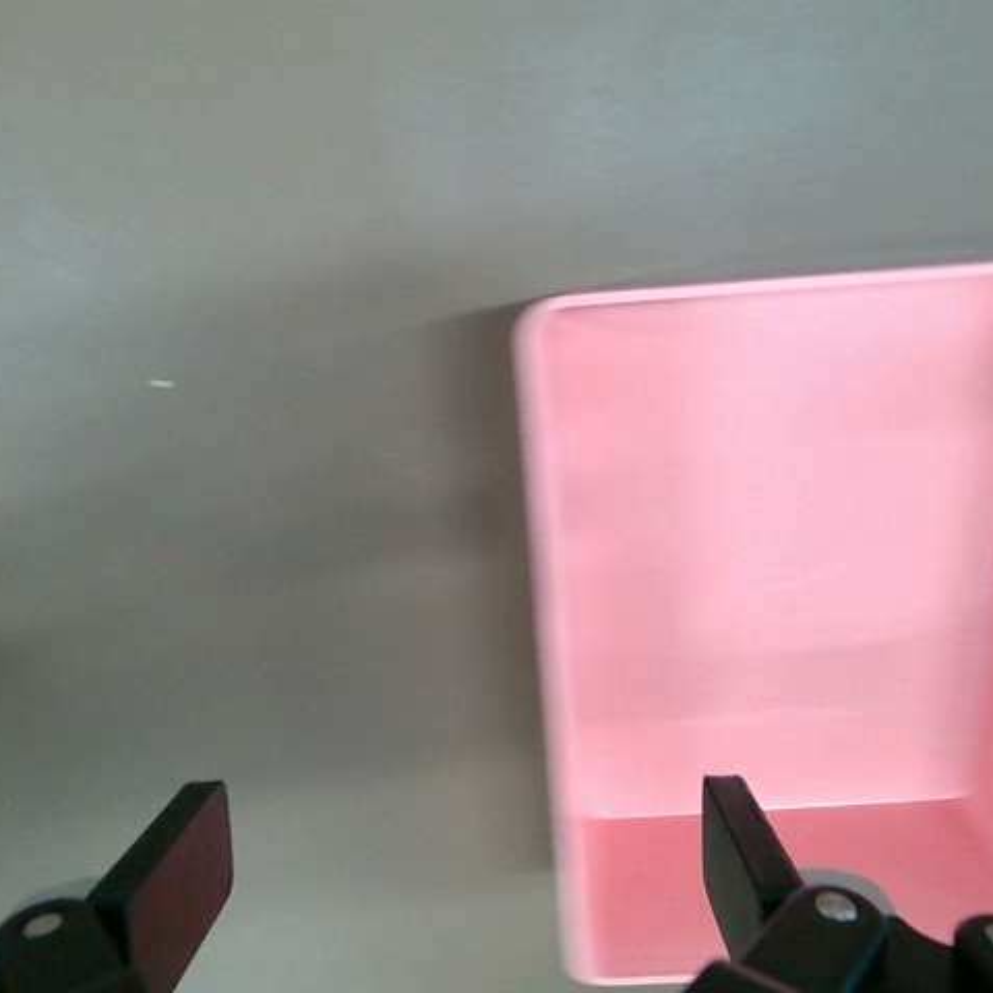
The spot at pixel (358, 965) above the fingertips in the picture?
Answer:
No.
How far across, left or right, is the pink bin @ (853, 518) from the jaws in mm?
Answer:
Just about 179 mm to the right.
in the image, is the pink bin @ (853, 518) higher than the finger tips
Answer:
Yes.
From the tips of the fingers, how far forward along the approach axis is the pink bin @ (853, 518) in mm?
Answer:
I'd say 237 mm.
